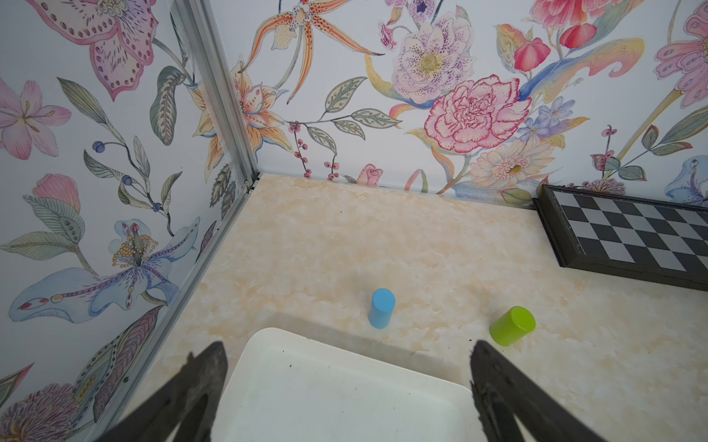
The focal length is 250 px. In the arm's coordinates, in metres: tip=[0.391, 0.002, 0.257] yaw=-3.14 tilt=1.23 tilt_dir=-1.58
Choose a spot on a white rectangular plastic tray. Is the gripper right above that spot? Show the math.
White rectangular plastic tray: at (306, 390)
Spot straight below the gripper: (341, 428)
Error right in the picture ~ -0.043 m
Error up in the picture ~ 0.033 m
Picture right, in the arm's axes = (cos(yaw), sin(yaw)) = (cos(-3.14), sin(-3.14)) = (-1.000, -0.002)
Picture up, in the arm's axes = (-sin(yaw), cos(yaw)) = (0.002, -1.000)
Move = error right * picture right + error up * picture up = -0.043 * (-1.000, -0.002) + 0.033 * (0.002, -1.000) = (0.043, -0.033) m
Target = tip + move = (0.391, 0.002) + (0.043, -0.033) = (0.434, -0.031) m
Length of the move = sqrt(0.043**2 + (-0.033)**2) = 0.054 m
Lined up (within 0.02 m)? 0.054 >= 0.02, so no
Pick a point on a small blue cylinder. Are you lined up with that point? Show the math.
Small blue cylinder: at (382, 300)
Spot straight below the gripper: (341, 428)
Error right in the picture ~ 0.048 m
Error up in the picture ~ 0.114 m
Picture right, in the arm's axes = (cos(yaw), sin(yaw)) = (cos(-3.14), sin(-3.14)) = (-1.000, -0.002)
Picture up, in the arm's axes = (-sin(yaw), cos(yaw)) = (0.002, -1.000)
Move = error right * picture right + error up * picture up = 0.048 * (-1.000, -0.002) + 0.114 * (0.002, -1.000) = (-0.048, -0.114) m
Target = tip + move = (0.391, 0.002) + (-0.048, -0.114) = (0.343, -0.112) m
Length of the move = sqrt((-0.048)**2 + (-0.114)**2) = 0.124 m
Lined up (within 0.02 m)? 0.124 >= 0.02, so no
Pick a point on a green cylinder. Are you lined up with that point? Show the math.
Green cylinder: at (514, 324)
Spot straight below the gripper: (341, 428)
Error right in the picture ~ 0.207 m
Error up in the picture ~ 0.088 m
Picture right, in the arm's axes = (cos(yaw), sin(yaw)) = (cos(-3.14), sin(-3.14)) = (-1.000, -0.002)
Picture up, in the arm's axes = (-sin(yaw), cos(yaw)) = (0.002, -1.000)
Move = error right * picture right + error up * picture up = 0.207 * (-1.000, -0.002) + 0.088 * (0.002, -1.000) = (-0.207, -0.088) m
Target = tip + move = (0.391, 0.002) + (-0.207, -0.088) = (0.184, -0.086) m
Length of the move = sqrt((-0.207)**2 + (-0.088)**2) = 0.225 m
Lined up (within 0.02 m)? 0.225 >= 0.02, so no
